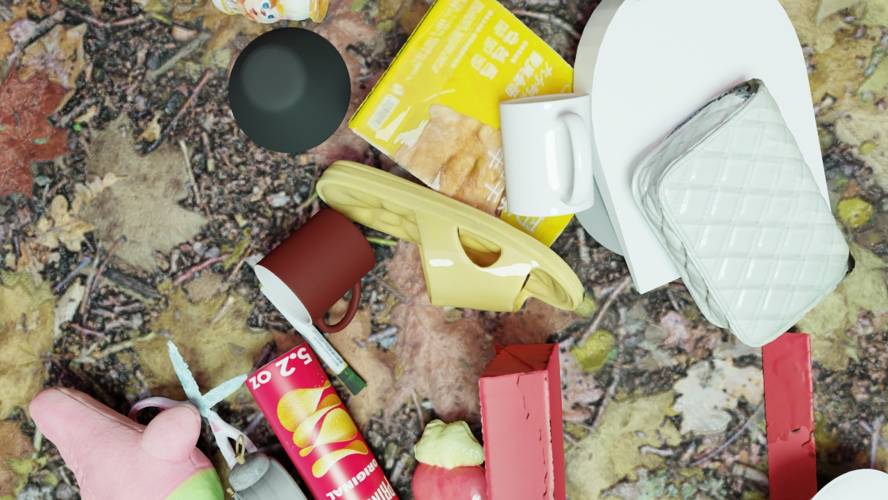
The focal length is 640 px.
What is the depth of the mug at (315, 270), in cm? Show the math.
Edges: (278, 245), (351, 320)
Actual span ≈ 9.7 cm
Apparent span = √((351 - 278)² + (320 - 245)²) = 105 px
Depth = focal length · actual span / apparent span = 640 · 9.7 / 105 = 59.1 cm
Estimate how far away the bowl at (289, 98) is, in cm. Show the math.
Edges: (289, 27), (289, 153)
Actual span ≈ 11.9 cm
Apparent span = 153 - 27 = 126 px
Depth = focal length · actual span / apparent span = 640 · 11.9 / 126 = 60.4 cm
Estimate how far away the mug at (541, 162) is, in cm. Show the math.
Edges: (546, 95), (546, 217)
Actual span ≈ 9.9 cm
Apparent span = 217 - 95 = 122 px
Depth = focal length · actual span / apparent span = 640 · 9.9 / 122 = 51.9 cm
